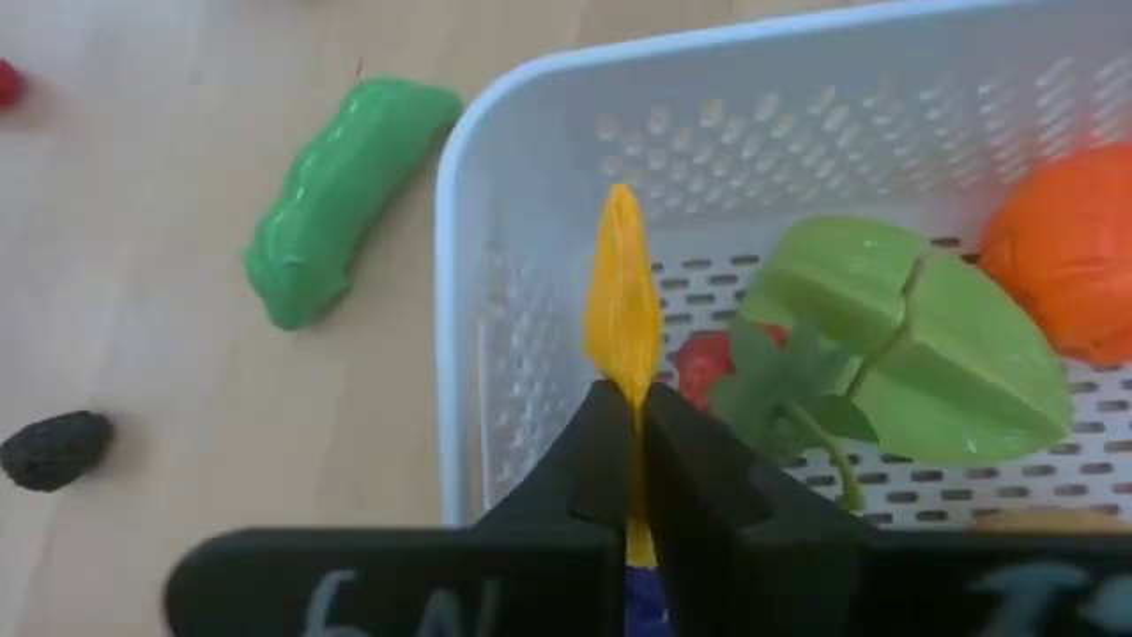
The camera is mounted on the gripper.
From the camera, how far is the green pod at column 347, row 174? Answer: ~16.9 cm
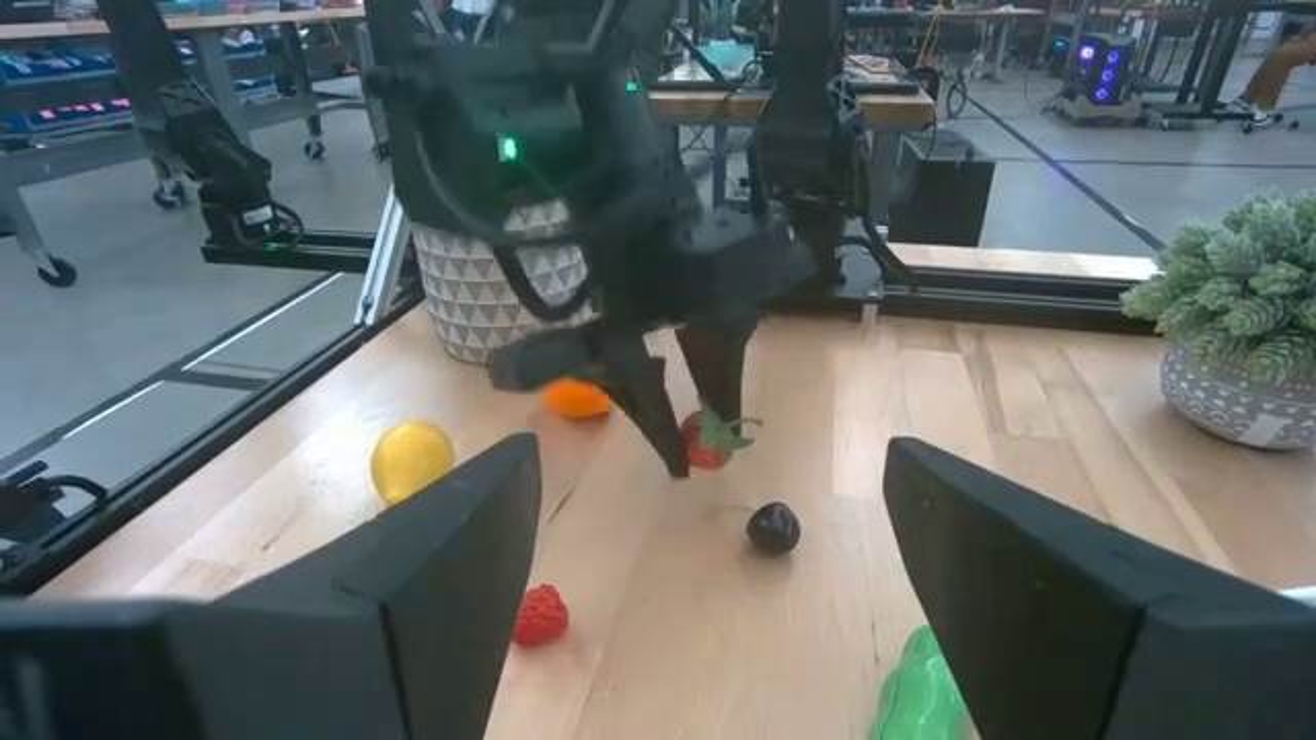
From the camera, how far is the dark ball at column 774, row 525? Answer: ~32.6 cm
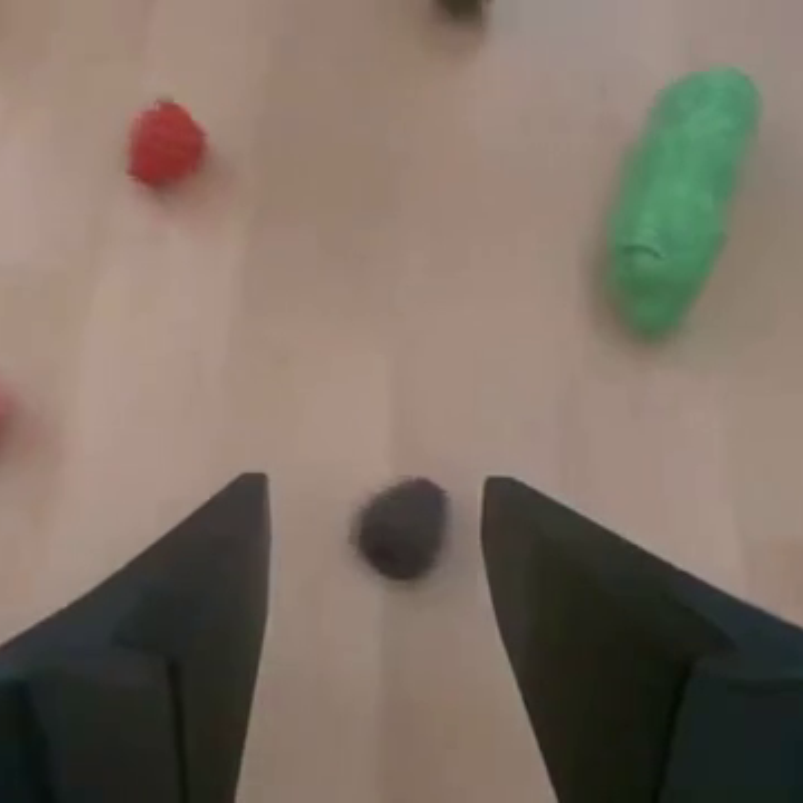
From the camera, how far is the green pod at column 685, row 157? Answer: ~20.1 cm
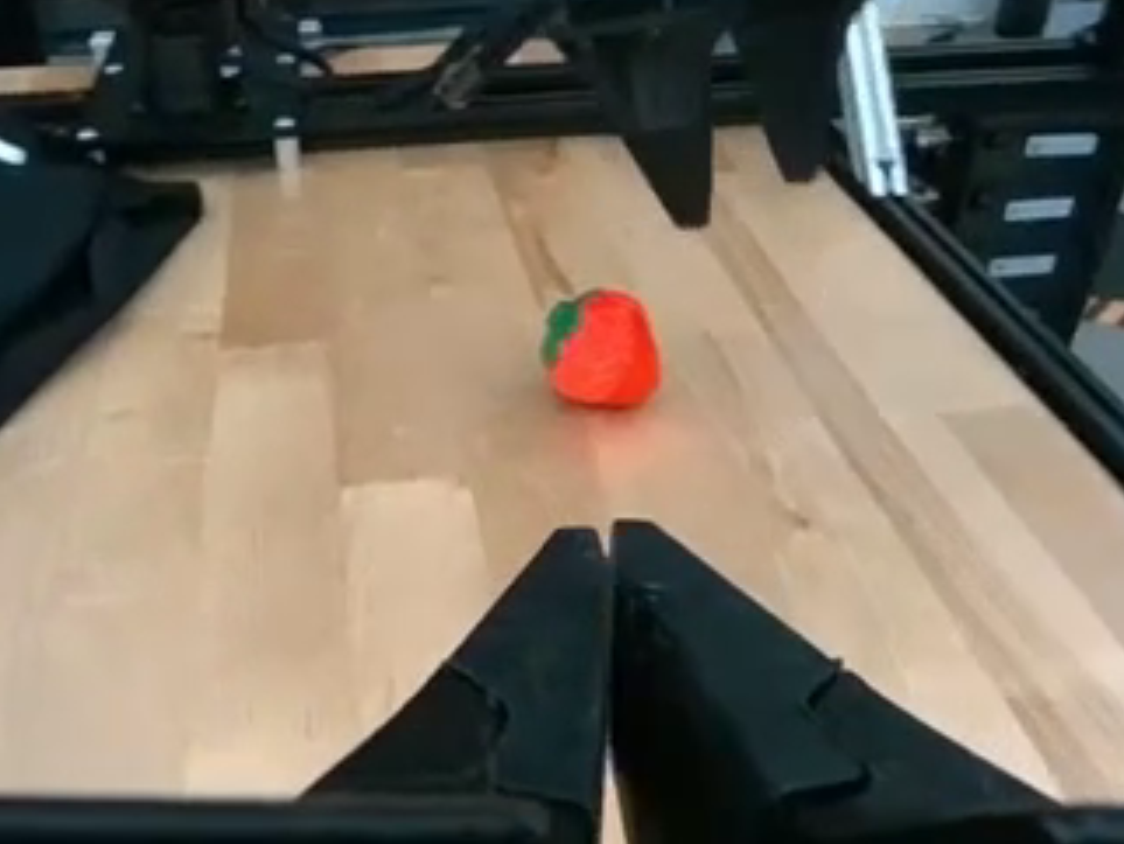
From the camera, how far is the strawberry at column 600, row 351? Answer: ~43.0 cm
